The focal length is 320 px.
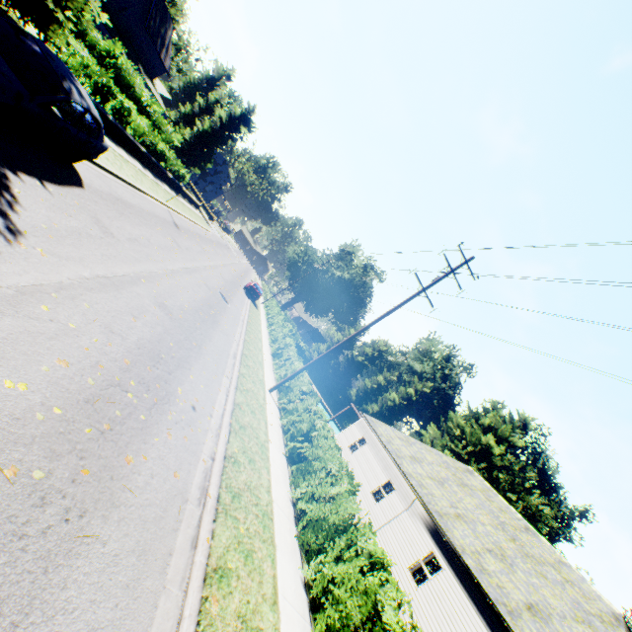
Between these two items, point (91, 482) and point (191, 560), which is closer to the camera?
point (91, 482)

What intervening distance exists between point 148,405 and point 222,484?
2.08m

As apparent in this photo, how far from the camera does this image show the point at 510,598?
40.6 ft

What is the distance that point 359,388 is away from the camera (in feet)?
174

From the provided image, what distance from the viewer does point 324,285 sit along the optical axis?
207 feet

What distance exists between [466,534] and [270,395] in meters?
11.8

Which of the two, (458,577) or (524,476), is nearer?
(458,577)

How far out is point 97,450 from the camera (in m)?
3.99

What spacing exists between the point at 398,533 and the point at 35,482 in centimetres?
1796

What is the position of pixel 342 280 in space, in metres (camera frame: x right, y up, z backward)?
(5.02, 6.72, -60.59)

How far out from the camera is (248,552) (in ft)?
18.1

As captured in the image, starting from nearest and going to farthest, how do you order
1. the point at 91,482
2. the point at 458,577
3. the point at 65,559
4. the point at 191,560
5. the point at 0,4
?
the point at 65,559 < the point at 91,482 < the point at 191,560 < the point at 0,4 < the point at 458,577

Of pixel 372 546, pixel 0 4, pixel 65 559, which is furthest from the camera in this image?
pixel 0 4

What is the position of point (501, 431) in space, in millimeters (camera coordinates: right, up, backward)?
(27484, -17077, -46906)

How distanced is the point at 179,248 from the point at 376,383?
4398cm

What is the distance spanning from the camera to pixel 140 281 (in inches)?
340

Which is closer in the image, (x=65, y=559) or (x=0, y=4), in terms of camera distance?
(x=65, y=559)

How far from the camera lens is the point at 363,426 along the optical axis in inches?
1008

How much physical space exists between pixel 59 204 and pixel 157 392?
189 inches

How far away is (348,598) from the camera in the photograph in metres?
6.02

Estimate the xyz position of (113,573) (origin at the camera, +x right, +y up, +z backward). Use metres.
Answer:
(-2.10, -2.66, -3.27)

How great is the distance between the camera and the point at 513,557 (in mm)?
14906

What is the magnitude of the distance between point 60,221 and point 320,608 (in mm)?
9433
